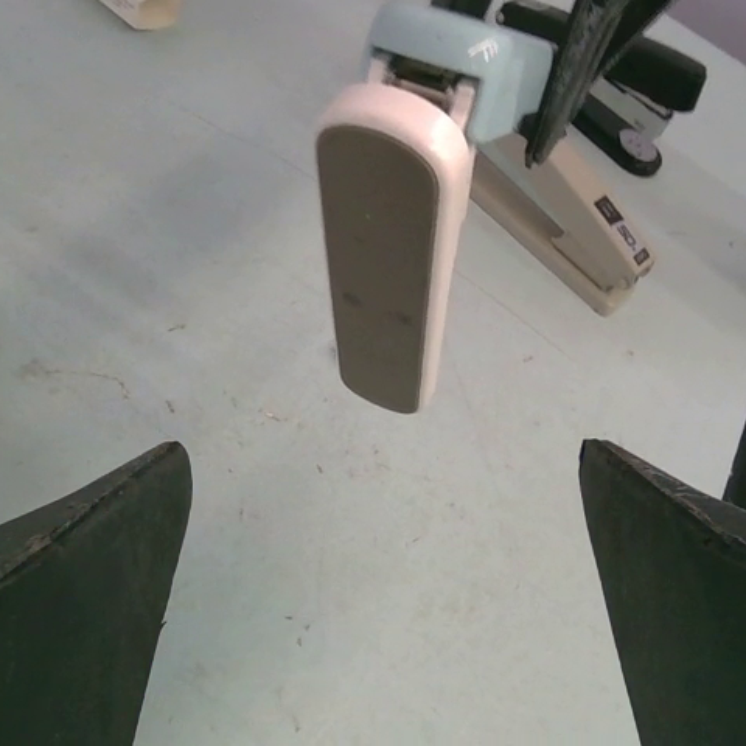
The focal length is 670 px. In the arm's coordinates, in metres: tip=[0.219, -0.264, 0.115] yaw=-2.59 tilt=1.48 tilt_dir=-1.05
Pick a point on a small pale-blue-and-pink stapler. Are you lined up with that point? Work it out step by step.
Small pale-blue-and-pink stapler: pixel (390, 249)
Where the gripper would land, going straight down: (300, 592)
Error right in the picture ≈ -0.009 m (measured parallel to the ground, though from here the point appears right of the landing spot)
Error up in the picture ≈ 0.028 m
Picture right, in the arm's axes = (cos(yaw), sin(yaw)) = (cos(-2.59), sin(-2.59)) = (-0.852, -0.524)
Picture up, in the arm's axes = (-sin(yaw), cos(yaw)) = (0.524, -0.852)
Move = error right × picture right + error up × picture up = -0.009 × (-0.852, -0.524) + 0.028 × (0.524, -0.852) = (0.022, -0.019) m
New position = tip + move = (0.219, -0.264) + (0.022, -0.019) = (0.241, -0.283) m
Distance to move = √(0.022² + (-0.019)²) = 0.029 m
Lined up (within 0.02 m)? 0.029 ≥ 0.02, so no
